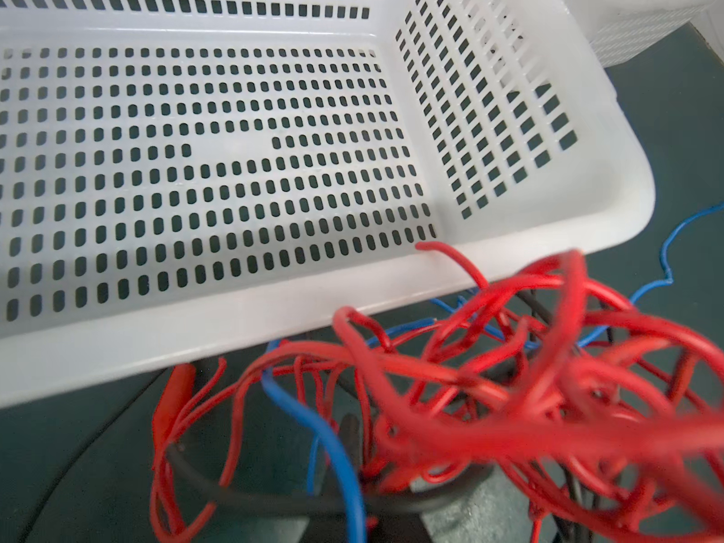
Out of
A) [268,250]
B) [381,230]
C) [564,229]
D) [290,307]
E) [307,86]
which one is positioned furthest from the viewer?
[307,86]

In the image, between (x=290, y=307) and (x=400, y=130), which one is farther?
(x=400, y=130)

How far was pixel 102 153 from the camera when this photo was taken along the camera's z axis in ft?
0.597

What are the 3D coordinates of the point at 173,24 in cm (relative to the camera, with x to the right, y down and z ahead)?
(-13.1, -16.1, 20.5)

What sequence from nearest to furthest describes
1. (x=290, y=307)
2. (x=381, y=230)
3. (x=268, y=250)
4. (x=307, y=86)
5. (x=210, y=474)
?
(x=290, y=307) < (x=210, y=474) < (x=268, y=250) < (x=381, y=230) < (x=307, y=86)

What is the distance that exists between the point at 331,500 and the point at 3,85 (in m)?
0.280

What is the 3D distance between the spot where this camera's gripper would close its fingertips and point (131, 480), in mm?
125

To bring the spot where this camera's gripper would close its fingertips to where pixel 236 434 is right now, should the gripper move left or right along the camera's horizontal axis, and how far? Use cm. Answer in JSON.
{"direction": "left", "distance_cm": 5.7}

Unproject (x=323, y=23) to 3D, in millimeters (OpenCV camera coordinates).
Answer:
(-31, -187, 238)

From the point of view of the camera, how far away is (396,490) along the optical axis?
0.070m

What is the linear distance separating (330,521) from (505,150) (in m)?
0.193

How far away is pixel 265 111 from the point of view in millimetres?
213

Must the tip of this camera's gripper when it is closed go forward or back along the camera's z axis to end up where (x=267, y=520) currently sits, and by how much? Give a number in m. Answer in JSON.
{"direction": "forward", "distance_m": 0.055}

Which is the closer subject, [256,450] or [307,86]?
[256,450]

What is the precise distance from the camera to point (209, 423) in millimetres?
158

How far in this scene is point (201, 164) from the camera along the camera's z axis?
0.192 m

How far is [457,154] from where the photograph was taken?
21.0 centimetres

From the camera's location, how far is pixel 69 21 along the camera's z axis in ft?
0.608

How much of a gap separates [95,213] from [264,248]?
0.094 metres

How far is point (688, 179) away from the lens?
310mm

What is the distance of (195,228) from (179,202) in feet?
0.057

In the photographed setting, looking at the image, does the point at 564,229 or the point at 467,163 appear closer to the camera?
the point at 564,229

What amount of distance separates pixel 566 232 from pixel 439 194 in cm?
11.7

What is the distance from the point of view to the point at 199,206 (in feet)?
0.601

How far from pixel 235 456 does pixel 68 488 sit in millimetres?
76

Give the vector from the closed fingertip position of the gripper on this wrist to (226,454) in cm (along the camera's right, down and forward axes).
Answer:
(-6.7, 3.8, 6.0)

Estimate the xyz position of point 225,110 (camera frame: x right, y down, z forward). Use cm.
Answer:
(-9.6, -10.7, 21.1)
